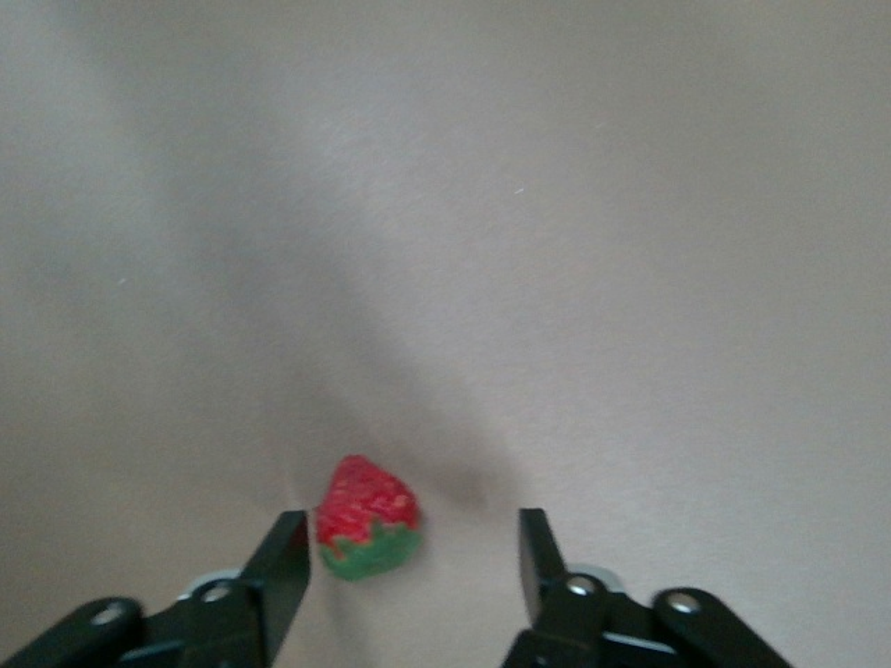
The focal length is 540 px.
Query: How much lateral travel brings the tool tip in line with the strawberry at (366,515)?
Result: With respect to the gripper tips, the lateral displacement of the strawberry at (366,515) is 1.4cm to the left.
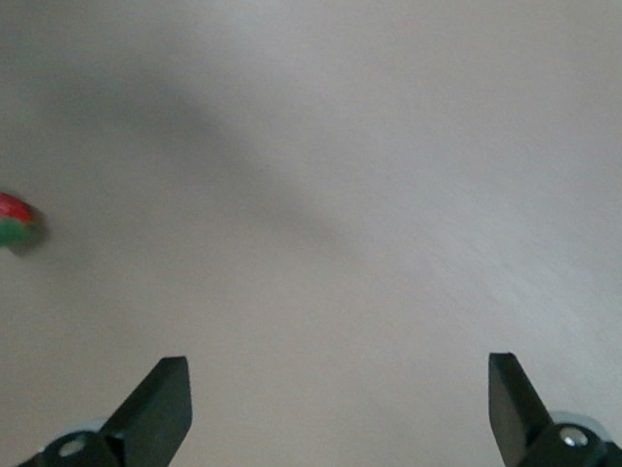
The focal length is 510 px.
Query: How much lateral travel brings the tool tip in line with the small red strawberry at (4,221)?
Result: With respect to the gripper tips, the lateral displacement of the small red strawberry at (4,221) is 22.3cm to the left.
